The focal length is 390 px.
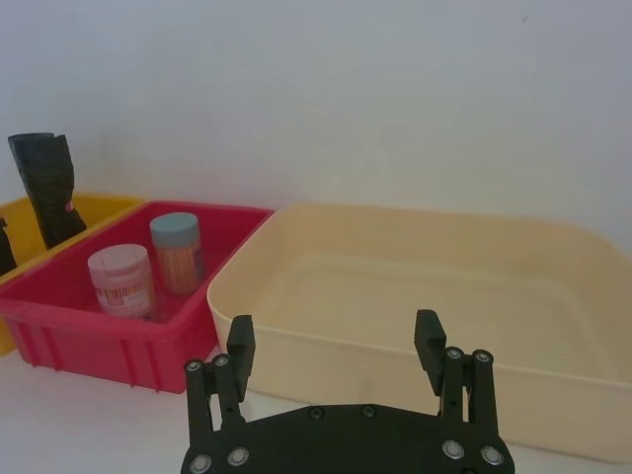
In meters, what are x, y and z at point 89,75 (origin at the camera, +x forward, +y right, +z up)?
(0.515, -0.307, 0.217)

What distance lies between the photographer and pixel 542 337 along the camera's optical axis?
0.356 meters

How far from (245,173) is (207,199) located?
0.249ft

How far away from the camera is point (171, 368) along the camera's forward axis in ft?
0.989

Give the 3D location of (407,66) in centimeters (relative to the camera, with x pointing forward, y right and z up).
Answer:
(40.7, 9.4, 18.0)

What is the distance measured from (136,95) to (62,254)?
0.246 meters

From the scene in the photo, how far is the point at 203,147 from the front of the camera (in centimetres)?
52.0

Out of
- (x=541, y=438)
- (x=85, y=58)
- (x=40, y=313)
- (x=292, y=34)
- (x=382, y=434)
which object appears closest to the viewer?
(x=382, y=434)

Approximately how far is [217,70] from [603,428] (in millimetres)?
492

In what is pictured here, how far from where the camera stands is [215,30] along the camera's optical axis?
0.444m

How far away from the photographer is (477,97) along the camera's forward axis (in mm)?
402

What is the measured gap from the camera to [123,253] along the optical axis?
1.129ft

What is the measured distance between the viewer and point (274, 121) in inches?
18.77

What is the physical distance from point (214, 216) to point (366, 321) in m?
0.247

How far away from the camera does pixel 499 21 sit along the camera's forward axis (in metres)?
0.366

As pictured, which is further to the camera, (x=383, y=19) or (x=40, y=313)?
(x=383, y=19)

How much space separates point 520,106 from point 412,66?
0.387 feet

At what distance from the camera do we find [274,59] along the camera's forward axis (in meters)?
0.442

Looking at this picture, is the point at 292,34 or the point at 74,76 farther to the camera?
the point at 74,76

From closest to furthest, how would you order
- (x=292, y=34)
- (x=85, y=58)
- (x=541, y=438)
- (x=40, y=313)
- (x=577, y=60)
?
(x=541, y=438), (x=40, y=313), (x=577, y=60), (x=292, y=34), (x=85, y=58)

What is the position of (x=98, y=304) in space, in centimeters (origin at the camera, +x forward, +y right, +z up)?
(41.2, -23.5, -7.2)

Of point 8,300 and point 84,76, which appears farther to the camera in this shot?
point 84,76

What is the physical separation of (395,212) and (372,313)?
129 millimetres
